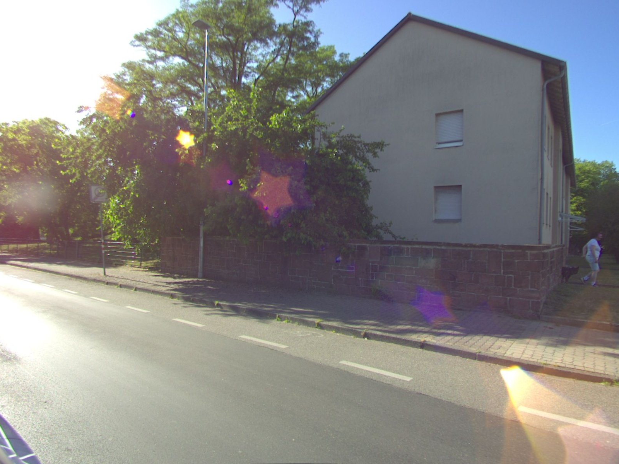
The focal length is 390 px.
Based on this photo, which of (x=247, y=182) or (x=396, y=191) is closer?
(x=247, y=182)

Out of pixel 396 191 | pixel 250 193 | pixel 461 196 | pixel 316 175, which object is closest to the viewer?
pixel 250 193

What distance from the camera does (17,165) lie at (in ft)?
104

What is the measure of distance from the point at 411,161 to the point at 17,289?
1411 cm

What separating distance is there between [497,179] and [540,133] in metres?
1.97

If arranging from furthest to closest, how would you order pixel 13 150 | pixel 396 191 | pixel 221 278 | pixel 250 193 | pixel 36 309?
pixel 13 150
pixel 396 191
pixel 221 278
pixel 250 193
pixel 36 309

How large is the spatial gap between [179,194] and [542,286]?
10.7m

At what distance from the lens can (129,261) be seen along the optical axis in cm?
1924

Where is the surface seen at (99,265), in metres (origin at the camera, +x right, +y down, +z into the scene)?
(-10.58, 1.62, 19.24)

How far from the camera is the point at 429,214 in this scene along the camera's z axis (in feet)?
49.8

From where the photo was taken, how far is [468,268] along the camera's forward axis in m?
7.81

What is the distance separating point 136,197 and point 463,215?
452 inches

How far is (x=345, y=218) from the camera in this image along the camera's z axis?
11.1 metres

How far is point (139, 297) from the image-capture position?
34.6ft

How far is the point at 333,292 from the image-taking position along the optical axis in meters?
9.90

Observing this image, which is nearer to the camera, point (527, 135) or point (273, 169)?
point (273, 169)

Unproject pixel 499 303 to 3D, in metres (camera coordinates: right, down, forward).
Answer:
(3.61, 1.32, 7.41)

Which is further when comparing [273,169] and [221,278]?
[221,278]

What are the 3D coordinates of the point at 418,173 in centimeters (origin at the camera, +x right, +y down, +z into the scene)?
(435, -226, 1544)

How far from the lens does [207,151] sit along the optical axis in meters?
13.3

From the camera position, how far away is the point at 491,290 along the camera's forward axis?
756cm

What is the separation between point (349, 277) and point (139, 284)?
23.3ft

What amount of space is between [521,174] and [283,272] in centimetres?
891
